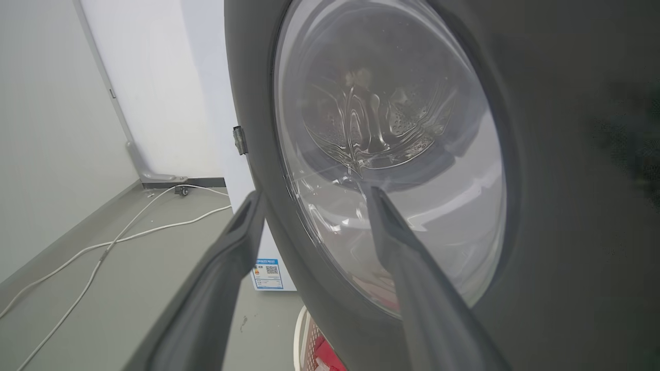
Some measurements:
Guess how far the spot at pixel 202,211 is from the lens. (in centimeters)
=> About 103.0 centimeters
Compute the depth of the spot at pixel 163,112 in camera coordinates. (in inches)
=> About 40.3 inches
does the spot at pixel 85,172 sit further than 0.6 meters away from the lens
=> Yep
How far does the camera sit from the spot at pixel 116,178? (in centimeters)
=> About 101.7 centimeters
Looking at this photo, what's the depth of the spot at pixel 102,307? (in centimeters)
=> About 65.6 centimeters
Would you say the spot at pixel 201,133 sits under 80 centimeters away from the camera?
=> Nope
